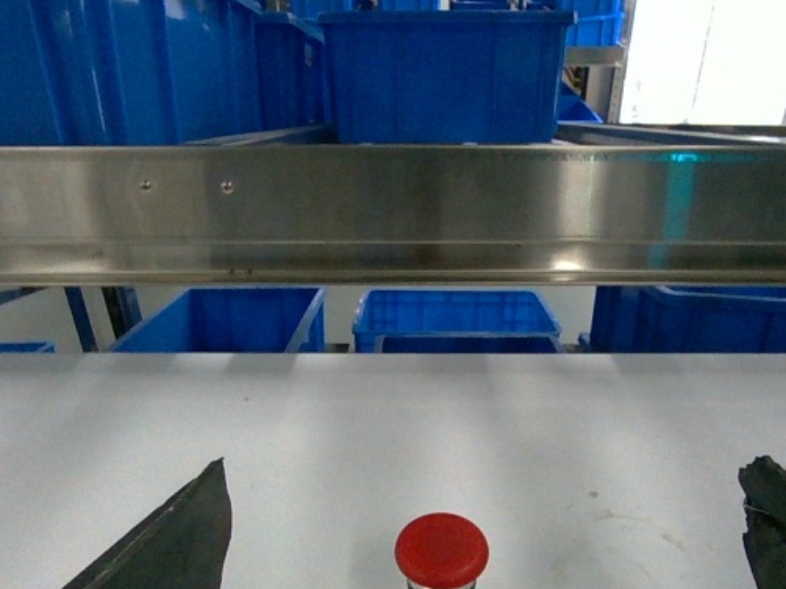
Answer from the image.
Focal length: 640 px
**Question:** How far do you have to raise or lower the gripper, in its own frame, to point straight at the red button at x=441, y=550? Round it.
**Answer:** down by 0.13 metres

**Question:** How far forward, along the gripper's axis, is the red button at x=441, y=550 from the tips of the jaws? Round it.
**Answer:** 0.11 metres

